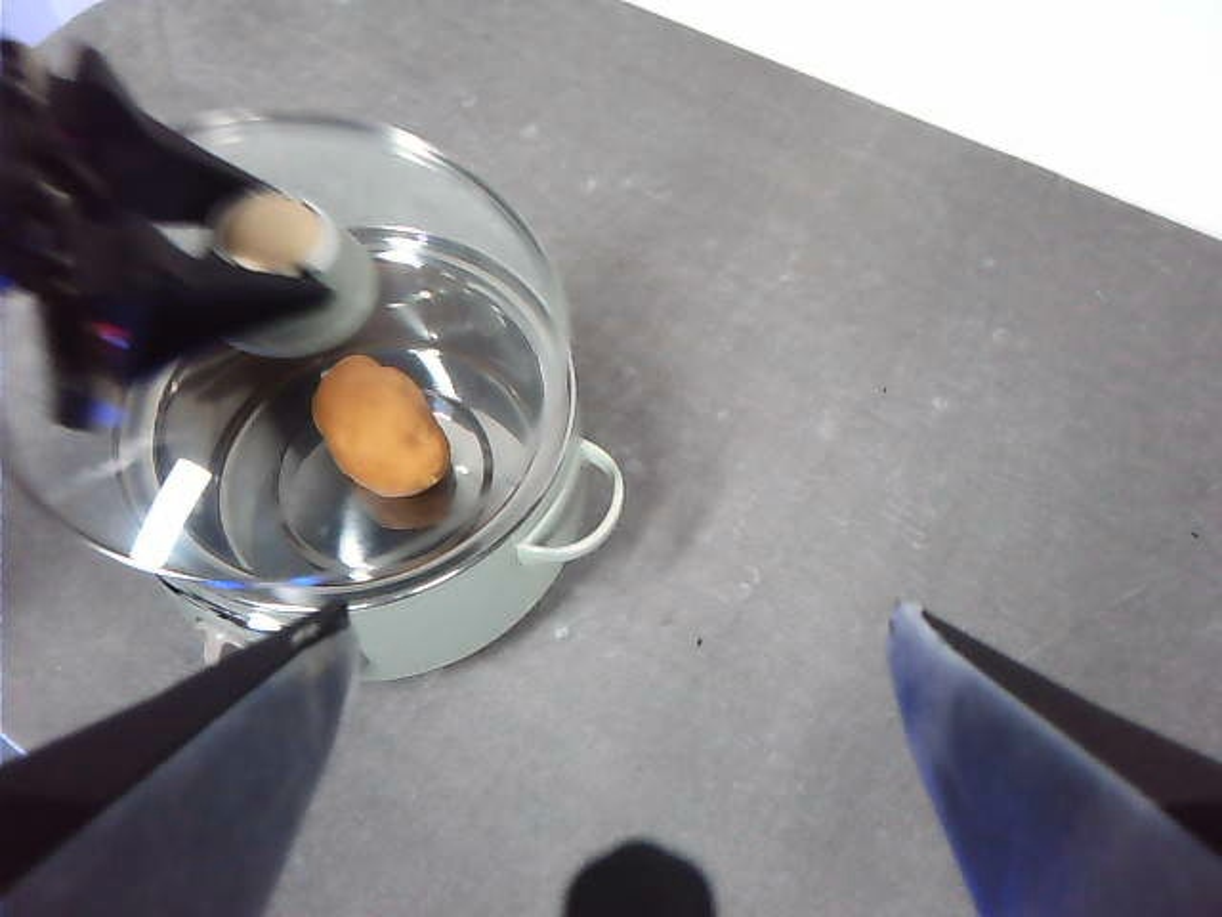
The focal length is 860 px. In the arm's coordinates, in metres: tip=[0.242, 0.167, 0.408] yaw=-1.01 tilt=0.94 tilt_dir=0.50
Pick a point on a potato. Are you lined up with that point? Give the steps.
Potato: pixel (380, 423)
Spot straight below the gripper: (563, 891)
Gap right in the picture ≈ -0.114 m
Gap up in the picture ≈ 0.221 m
Picture right, in the arm's axes = (cos(yaw), sin(yaw)) = (cos(-1.01), sin(-1.01)) = (0.532, -0.847)
Picture up, in the arm's axes = (-sin(yaw), cos(yaw)) = (0.847, 0.532)
Move = gap right × picture right + gap up × picture up = -0.114 × (0.532, -0.847) + 0.221 × (0.847, 0.532) = (0.127, 0.214) m
Goal = tip + move = (0.242, 0.167) + (0.127, 0.214) = (0.369, 0.381) m
Length of the move = √(0.127² + 0.214²) = 0.249 m
Lined up (within 0.02 m)? 0.249 ≥ 0.02, so no
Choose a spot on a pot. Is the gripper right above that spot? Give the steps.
Pot: pixel (470, 633)
Spot straight below the gripper: (563, 891)
Gap right in the picture ≈ -0.057 m
Gap up in the picture ≈ 0.117 m
Picture right, in the arm's axes = (cos(yaw), sin(yaw)) = (cos(-1.01), sin(-1.01)) = (0.532, -0.847)
Picture up, in the arm's axes = (-sin(yaw), cos(yaw)) = (0.847, 0.532)
Move = gap right × picture right + gap up × picture up = -0.057 × (0.532, -0.847) + 0.117 × (0.847, 0.532) = (0.069, 0.111) m
Goal = tip + move = (0.242, 0.167) + (0.069, 0.111) = (0.311, 0.278) m
Length of the move = √(0.069² + 0.111²) = 0.131 m
Lined up (within 0.02 m)? 0.131 ≥ 0.02, so no
